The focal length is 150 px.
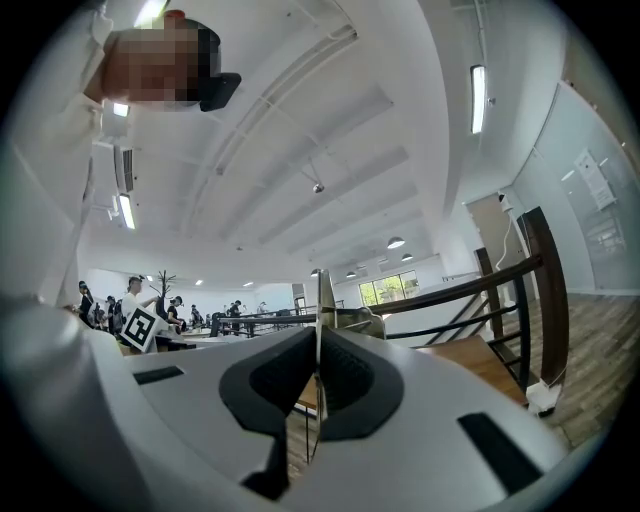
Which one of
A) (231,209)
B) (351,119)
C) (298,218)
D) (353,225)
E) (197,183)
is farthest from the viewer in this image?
(353,225)

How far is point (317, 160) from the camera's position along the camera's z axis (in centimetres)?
282.3

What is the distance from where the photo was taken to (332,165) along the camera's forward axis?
302.3 cm

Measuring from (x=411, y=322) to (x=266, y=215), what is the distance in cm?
433.6

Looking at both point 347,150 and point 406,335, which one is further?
point 347,150

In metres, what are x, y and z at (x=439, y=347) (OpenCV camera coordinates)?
(0.631, 0.504, 0.590)

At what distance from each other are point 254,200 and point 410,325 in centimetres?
424.8

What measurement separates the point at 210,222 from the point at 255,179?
6.963 feet

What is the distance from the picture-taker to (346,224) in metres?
5.24

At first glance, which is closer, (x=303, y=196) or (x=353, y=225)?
(x=303, y=196)

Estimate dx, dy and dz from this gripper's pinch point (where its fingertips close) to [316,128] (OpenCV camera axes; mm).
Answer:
(-55, -2166, 2035)

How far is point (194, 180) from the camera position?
7.331 feet

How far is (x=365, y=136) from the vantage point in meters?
2.39

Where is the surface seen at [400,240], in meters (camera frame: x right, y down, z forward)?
(2.235, -0.326, 3.886)

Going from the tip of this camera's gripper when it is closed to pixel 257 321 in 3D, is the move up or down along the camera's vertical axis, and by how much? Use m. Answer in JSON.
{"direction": "down", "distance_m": 0.873}

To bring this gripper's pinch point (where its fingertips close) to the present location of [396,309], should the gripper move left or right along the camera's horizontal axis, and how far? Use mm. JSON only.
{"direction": "right", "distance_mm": 517}

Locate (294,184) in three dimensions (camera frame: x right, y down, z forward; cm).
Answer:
(-60.1, -159.2, 332.9)

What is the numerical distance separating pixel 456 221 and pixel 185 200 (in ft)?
19.25

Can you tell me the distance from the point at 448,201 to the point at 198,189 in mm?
4610

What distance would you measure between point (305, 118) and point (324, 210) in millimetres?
2630

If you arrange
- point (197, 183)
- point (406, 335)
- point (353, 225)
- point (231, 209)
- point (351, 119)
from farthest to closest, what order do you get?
point (353, 225) → point (231, 209) → point (197, 183) → point (351, 119) → point (406, 335)

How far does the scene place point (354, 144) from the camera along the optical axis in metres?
2.56

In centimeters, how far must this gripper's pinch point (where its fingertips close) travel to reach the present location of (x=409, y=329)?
265.5

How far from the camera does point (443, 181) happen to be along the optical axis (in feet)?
5.17

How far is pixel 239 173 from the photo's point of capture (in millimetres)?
2673

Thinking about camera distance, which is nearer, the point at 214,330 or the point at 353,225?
the point at 214,330

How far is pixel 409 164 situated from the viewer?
2946mm
